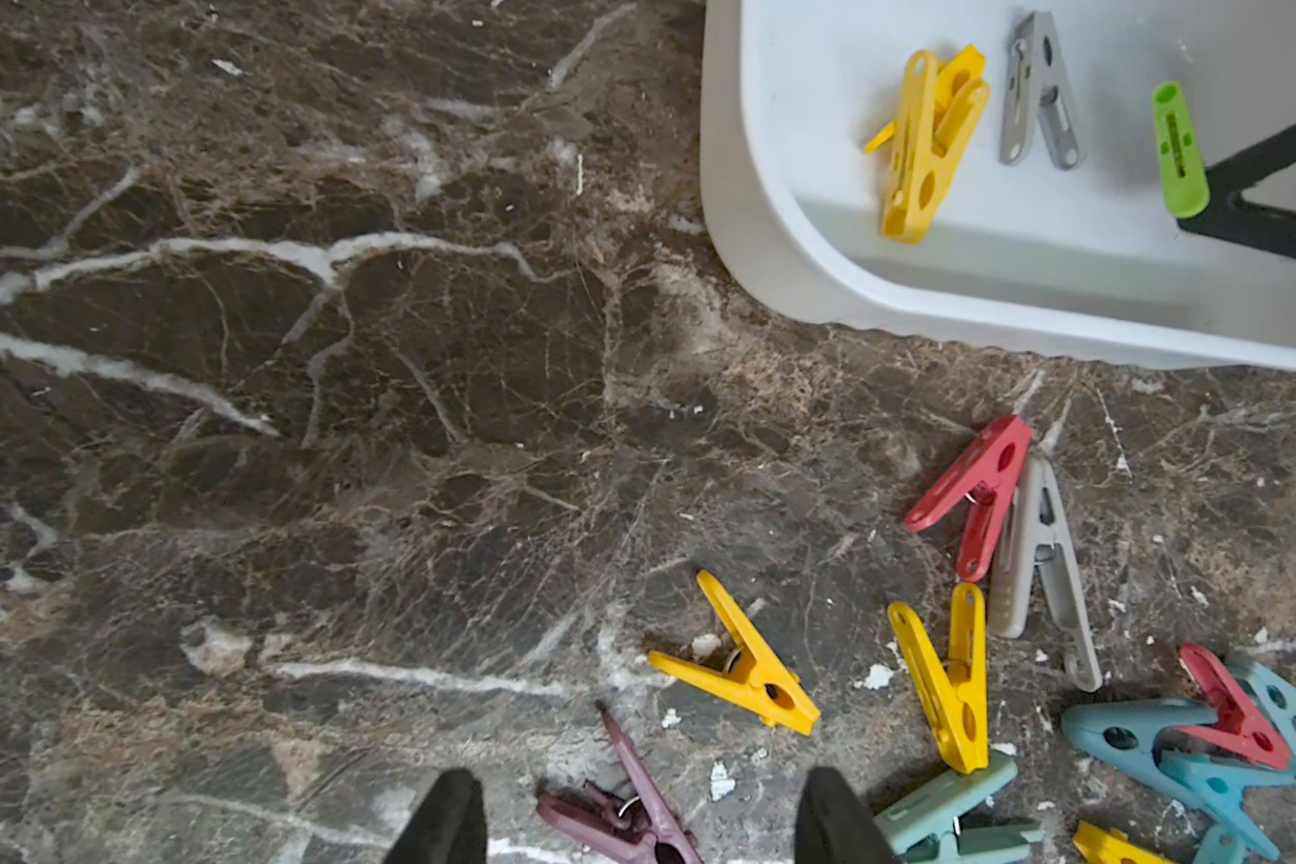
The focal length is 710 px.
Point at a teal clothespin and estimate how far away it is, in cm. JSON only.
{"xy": [923, 830], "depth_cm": 22.2}
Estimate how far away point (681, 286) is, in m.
0.23
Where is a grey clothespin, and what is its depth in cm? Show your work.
Pixel: (1041, 537)
Opposite edges: (990, 588), (1079, 569)
Size in pixels = √((1079 - 990)² + (588 - 569)²) = 91 px
True size ≈ 3.3 cm
Distance = focal length · true size / size in pixels = 710 · 3.3 / 91 = 25.7 cm
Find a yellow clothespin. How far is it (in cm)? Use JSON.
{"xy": [754, 686], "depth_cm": 21.4}
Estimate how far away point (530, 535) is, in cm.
21.2
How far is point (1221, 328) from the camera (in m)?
0.27
